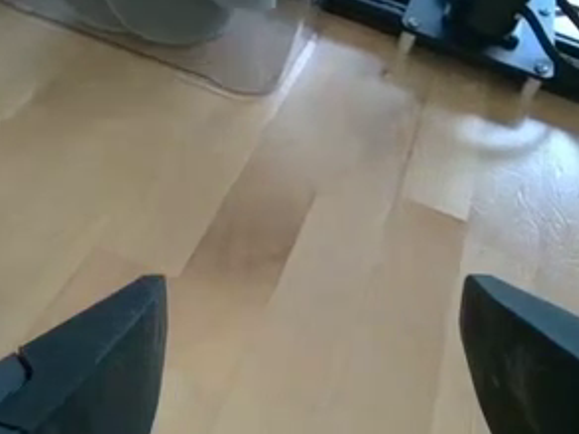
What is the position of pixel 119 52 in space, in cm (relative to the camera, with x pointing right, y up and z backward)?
(-12.0, 11.7, -44.4)

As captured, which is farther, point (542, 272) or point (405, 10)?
point (405, 10)

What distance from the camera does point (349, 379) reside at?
1.023 feet

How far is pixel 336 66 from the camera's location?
492mm

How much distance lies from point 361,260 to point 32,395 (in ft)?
1.009

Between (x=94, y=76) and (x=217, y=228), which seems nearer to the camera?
(x=217, y=228)

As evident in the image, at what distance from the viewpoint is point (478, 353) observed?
0.333ft

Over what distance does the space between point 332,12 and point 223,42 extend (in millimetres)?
132

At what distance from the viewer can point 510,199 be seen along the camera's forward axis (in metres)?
0.429

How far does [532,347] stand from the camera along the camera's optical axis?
0.085 m

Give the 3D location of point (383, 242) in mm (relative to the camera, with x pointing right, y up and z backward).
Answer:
(54, -15, -377)

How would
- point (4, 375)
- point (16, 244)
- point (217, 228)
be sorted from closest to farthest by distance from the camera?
point (4, 375) < point (16, 244) < point (217, 228)

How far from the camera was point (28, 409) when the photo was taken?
0.061 meters

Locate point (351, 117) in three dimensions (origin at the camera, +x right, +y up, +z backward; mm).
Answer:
(43, 70, -451)

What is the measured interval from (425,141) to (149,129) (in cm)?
19.0

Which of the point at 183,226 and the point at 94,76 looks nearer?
the point at 183,226

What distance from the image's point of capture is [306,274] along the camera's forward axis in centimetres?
34.8

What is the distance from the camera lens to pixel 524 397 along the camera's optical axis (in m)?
0.088

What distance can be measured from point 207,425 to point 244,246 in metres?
0.103

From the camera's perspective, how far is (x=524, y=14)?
51.8 centimetres

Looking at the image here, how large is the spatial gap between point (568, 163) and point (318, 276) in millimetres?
233

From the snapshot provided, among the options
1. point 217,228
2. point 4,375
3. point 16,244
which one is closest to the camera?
point 4,375

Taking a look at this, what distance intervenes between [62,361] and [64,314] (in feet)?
0.800
